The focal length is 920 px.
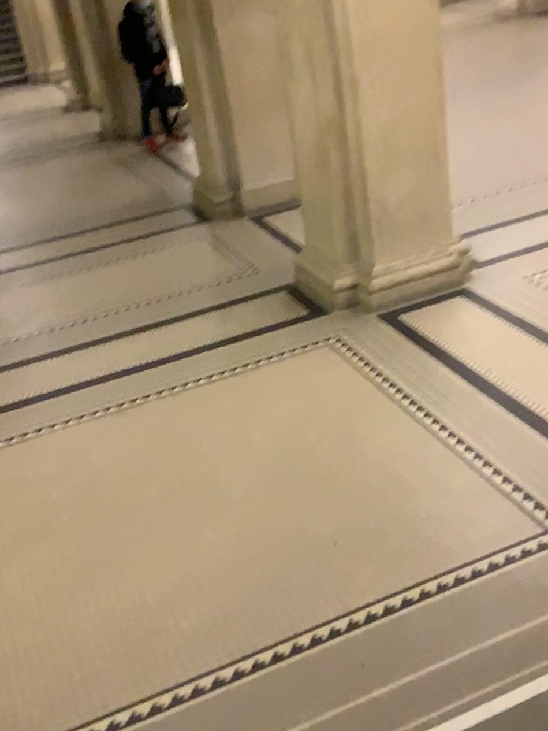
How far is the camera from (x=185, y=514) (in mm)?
4406

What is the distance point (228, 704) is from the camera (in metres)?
3.31

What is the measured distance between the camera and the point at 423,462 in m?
4.48

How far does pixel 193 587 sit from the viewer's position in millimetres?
3906

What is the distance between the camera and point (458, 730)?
279 cm

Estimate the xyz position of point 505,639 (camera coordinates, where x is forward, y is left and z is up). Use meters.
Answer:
(3.37, -0.86, -1.02)

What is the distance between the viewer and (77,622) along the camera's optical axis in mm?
3800

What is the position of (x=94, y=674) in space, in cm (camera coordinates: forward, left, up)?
(353, 68, -117)

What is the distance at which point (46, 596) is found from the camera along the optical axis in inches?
156

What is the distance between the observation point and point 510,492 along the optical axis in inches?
163

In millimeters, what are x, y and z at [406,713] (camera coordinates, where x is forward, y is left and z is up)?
(3100, -447, -1177)

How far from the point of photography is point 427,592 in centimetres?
367
